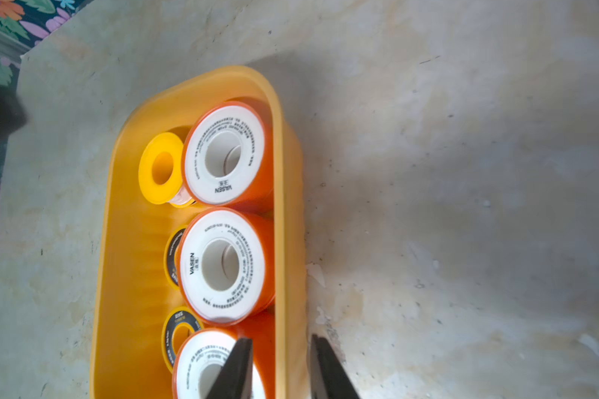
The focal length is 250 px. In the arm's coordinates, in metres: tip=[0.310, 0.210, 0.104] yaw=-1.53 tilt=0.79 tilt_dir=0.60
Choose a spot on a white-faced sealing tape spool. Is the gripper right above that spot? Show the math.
White-faced sealing tape spool: pixel (226, 261)
Where the gripper would land: (336, 311)
Offset right in the image ≈ -0.059 m
Offset up in the image ≈ 0.031 m
Image right, in the arm's axes = (cos(yaw), sin(yaw)) = (cos(-1.53), sin(-1.53)) = (0.041, -0.999)
Image up, in the arm's axes = (-sin(yaw), cos(yaw)) = (0.999, 0.041)
Move = offset right × image right + offset up × image up = -0.059 × (0.041, -0.999) + 0.031 × (0.999, 0.041) = (0.029, 0.060) m
Goal = tip + move = (0.310, 0.210) + (0.029, 0.060) = (0.339, 0.270) m
Distance to move = √(0.029² + 0.060²) = 0.067 m
Lined up (within 0.02 m)? 0.067 ≥ 0.02, so no
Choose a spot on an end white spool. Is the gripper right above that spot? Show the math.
End white spool: pixel (203, 355)
Where the gripper would land: (336, 311)
Offset right in the image ≈ -0.068 m
Offset up in the image ≈ -0.022 m
Image right, in the arm's axes = (cos(yaw), sin(yaw)) = (cos(-1.53), sin(-1.53)) = (0.041, -0.999)
Image up, in the arm's axes = (-sin(yaw), cos(yaw)) = (0.999, 0.041)
Move = offset right × image right + offset up × image up = -0.068 × (0.041, -0.999) + (-0.022) × (0.999, 0.041) = (-0.025, 0.067) m
Goal = tip + move = (0.310, 0.210) + (-0.025, 0.067) = (0.285, 0.277) m
Distance to move = √((-0.025)² + 0.067²) = 0.072 m
Lined up (within 0.02 m)? 0.072 ≥ 0.02, so no
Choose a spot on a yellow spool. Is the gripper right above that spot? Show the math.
Yellow spool: pixel (163, 189)
Where the gripper would land: (336, 311)
Offset right in the image ≈ -0.127 m
Offset up in the image ≈ 0.084 m
Image right, in the arm's axes = (cos(yaw), sin(yaw)) = (cos(-1.53), sin(-1.53)) = (0.041, -0.999)
Image up, in the arm's axes = (-sin(yaw), cos(yaw)) = (0.999, 0.041)
Move = offset right × image right + offset up × image up = -0.127 × (0.041, -0.999) + 0.084 × (0.999, 0.041) = (0.079, 0.130) m
Goal = tip + move = (0.310, 0.210) + (0.079, 0.130) = (0.389, 0.340) m
Distance to move = √(0.079² + 0.130²) = 0.152 m
Lined up (within 0.02 m)? 0.152 ≥ 0.02, so no
